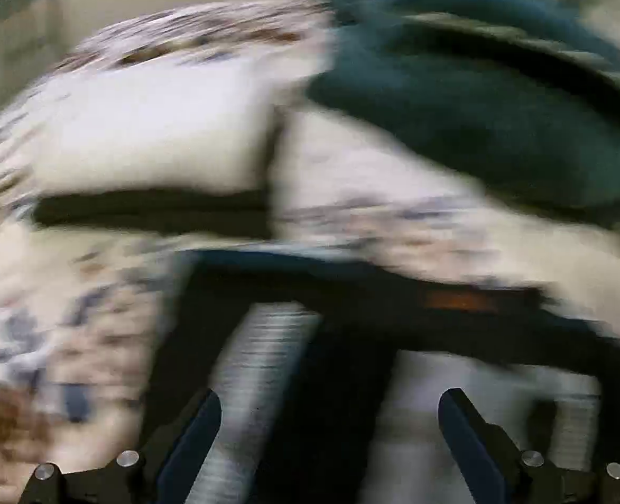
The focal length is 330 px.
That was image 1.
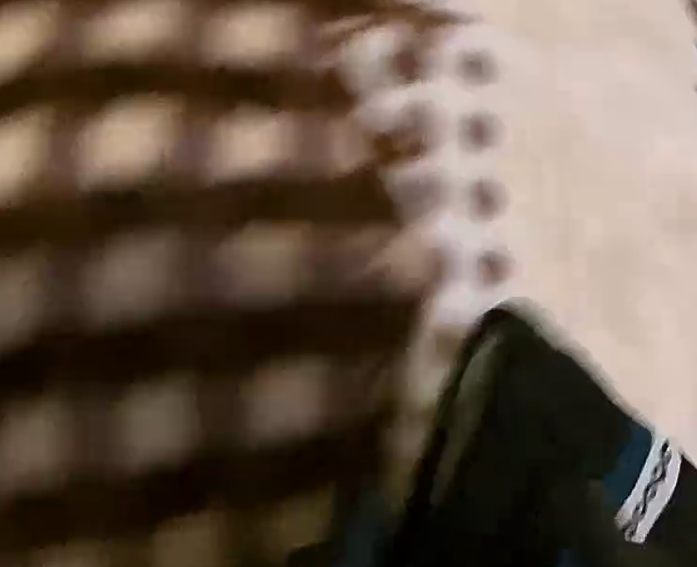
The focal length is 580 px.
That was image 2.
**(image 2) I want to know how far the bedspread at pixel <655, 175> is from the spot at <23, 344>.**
19.1 cm

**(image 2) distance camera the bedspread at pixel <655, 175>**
17.5 cm

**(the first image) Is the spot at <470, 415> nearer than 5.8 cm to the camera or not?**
no

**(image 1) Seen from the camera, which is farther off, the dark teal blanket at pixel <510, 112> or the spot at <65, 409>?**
the dark teal blanket at pixel <510, 112>

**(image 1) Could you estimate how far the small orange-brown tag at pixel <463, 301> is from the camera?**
28.0 cm

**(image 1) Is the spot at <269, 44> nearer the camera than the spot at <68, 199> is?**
no

